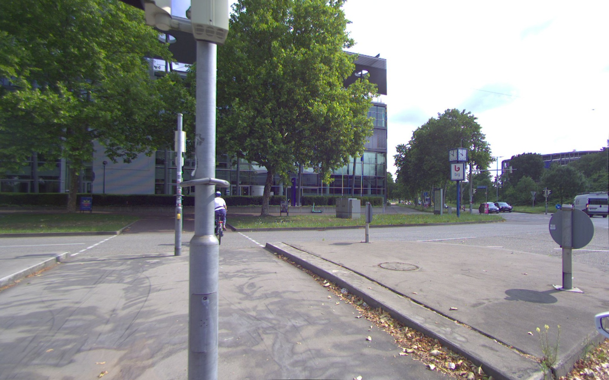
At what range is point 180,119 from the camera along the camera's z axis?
840 inches

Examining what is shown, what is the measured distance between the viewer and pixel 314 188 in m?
58.2

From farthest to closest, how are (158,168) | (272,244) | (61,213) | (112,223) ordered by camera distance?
(158,168) > (61,213) > (112,223) > (272,244)

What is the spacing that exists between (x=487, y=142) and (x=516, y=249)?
4652cm

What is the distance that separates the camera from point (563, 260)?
7.12m

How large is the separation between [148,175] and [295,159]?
26214mm

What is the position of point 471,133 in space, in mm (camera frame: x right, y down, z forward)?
(24193, -8255, 45862)

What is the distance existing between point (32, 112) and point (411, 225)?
20.1m

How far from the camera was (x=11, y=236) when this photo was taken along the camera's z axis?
12.4m

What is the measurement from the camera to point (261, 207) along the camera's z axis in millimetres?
30873

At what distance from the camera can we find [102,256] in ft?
24.6

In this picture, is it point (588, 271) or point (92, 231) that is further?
point (92, 231)

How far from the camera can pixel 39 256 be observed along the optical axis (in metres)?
7.58

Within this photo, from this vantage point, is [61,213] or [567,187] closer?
[61,213]

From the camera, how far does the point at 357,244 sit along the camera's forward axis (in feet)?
30.5

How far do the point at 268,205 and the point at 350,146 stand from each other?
13457 millimetres

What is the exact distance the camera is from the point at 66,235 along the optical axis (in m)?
13.0

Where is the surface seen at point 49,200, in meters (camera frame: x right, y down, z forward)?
(-20.63, 0.68, 24.99)

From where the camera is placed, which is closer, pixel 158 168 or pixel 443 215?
pixel 443 215

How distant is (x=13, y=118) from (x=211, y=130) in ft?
32.7

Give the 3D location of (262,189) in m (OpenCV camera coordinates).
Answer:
(-6.20, -0.43, 43.67)

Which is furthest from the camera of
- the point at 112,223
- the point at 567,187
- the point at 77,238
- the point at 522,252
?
the point at 567,187

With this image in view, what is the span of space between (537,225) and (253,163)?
34252mm
